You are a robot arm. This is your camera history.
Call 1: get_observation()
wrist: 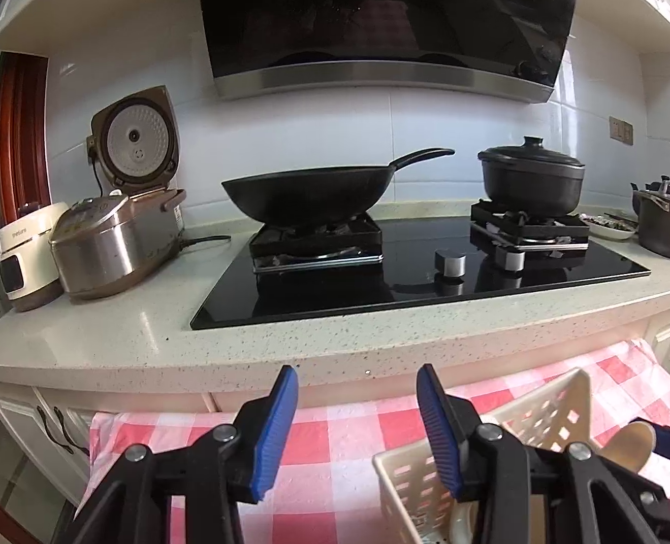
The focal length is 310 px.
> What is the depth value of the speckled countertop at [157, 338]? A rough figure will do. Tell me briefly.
That's 35 centimeters.
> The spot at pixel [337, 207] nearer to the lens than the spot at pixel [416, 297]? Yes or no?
no
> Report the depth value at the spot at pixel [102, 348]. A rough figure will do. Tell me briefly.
I'd say 33 centimeters.
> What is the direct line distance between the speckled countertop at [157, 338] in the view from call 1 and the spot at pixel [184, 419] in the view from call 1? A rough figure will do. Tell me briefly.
Roughly 11 centimeters in a straight line.
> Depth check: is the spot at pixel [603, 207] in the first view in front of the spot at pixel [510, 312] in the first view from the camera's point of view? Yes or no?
no
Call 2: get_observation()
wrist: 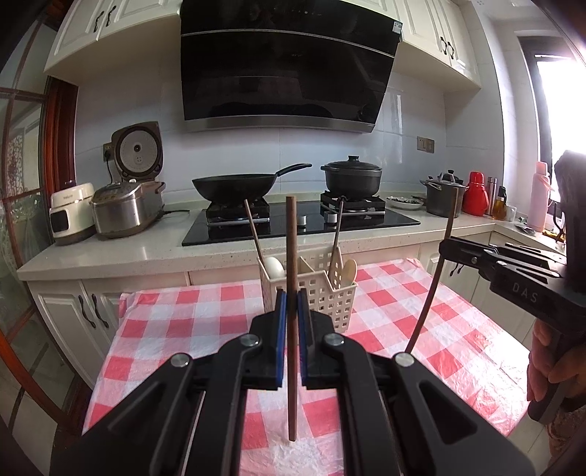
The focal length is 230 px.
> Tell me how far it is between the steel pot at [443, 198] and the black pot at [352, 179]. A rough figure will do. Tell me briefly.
Best guess: 46 centimeters.
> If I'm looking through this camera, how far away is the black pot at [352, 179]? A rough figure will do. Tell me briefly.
It's about 79 centimeters away.
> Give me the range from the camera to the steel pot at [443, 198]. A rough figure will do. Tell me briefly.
About 84 centimeters.
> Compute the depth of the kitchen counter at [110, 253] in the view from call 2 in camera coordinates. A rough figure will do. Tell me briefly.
Approximately 52 centimeters.
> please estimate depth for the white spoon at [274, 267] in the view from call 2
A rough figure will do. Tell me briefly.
I'd estimate 37 centimeters.
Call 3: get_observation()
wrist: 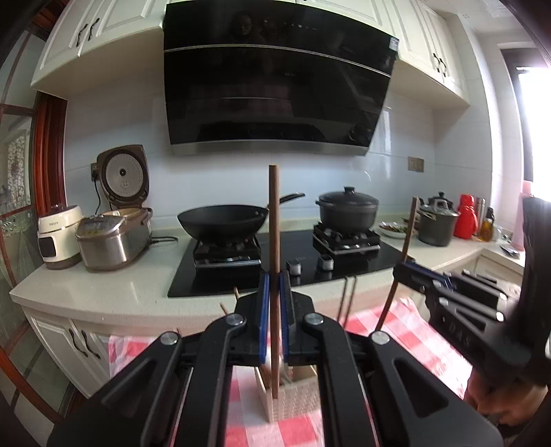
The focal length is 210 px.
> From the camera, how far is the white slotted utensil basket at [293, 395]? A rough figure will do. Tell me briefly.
About 22 centimeters from the camera.
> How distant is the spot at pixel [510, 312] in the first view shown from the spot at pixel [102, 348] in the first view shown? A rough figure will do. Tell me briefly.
~53 centimeters
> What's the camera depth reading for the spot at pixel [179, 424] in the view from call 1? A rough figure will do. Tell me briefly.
About 33 centimeters.
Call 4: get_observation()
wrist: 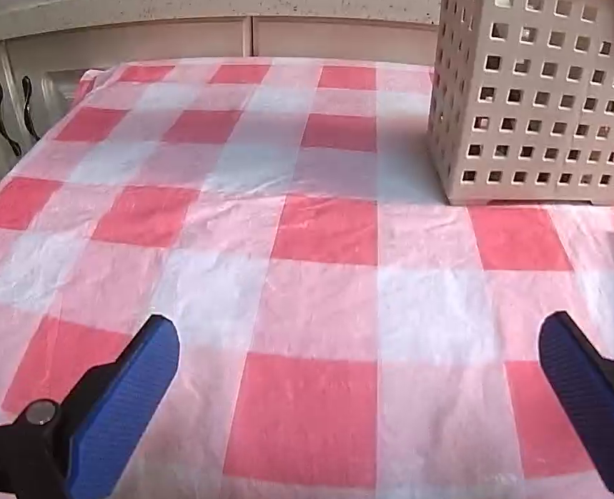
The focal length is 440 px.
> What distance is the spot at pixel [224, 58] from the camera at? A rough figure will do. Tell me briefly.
Roughly 47 centimeters from the viewpoint.
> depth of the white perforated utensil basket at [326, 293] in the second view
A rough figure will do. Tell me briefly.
Close to 34 centimeters.
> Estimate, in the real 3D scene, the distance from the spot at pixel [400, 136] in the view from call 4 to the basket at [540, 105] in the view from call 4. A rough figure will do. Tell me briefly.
About 13 centimeters apart.
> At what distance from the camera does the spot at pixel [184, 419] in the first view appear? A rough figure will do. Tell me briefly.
Looks like 33 centimeters.
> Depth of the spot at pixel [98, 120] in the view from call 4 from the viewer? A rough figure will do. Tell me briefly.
It's about 36 centimeters away.
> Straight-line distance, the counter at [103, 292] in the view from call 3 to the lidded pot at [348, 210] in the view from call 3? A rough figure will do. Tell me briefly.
I get 83 centimeters.
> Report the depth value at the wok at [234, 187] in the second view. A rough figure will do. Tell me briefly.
I'd estimate 67 centimeters.
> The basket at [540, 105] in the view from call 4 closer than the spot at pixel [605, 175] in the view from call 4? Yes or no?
yes
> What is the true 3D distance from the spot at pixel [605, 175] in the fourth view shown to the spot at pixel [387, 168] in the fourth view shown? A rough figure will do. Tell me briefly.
Just about 15 centimeters.
